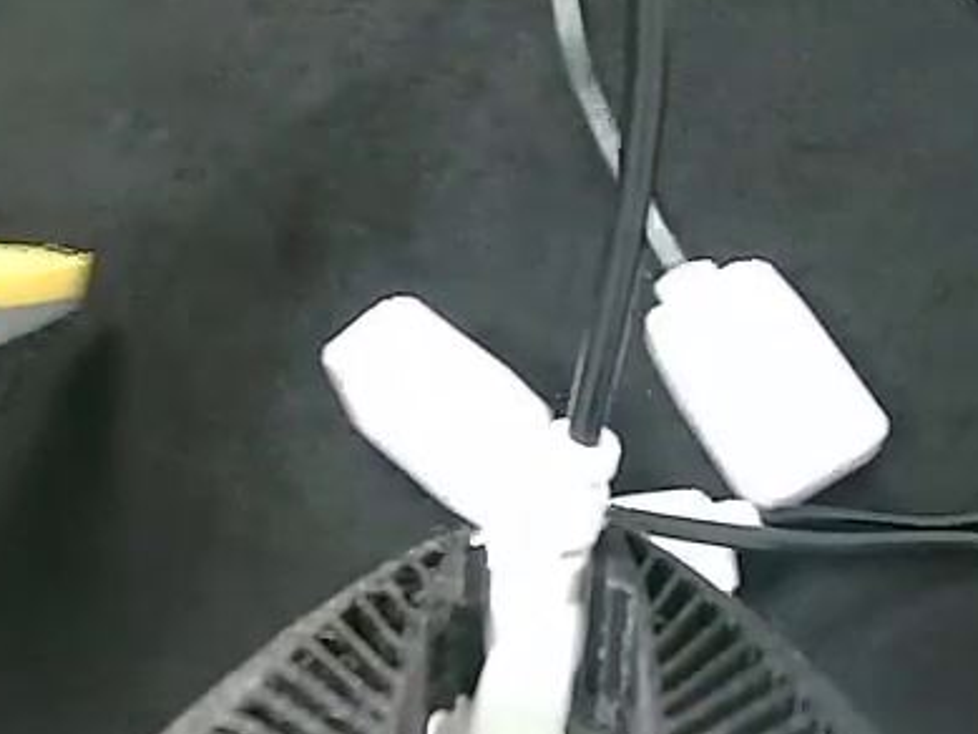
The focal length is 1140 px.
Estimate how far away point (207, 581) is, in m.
0.252
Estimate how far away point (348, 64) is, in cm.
28.1
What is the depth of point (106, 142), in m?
0.280
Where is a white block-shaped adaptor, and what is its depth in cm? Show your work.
Pixel: (758, 378)
Opposite edges: (684, 264), (829, 482)
Apparent size = √((829 − 684)² + (482 − 264)²) = 262 px
Real size ≈ 5.7 cm
Distance from the camera = focal length × real size ÷ apparent size = 1140 × 5.7 ÷ 262 = 24.8 cm
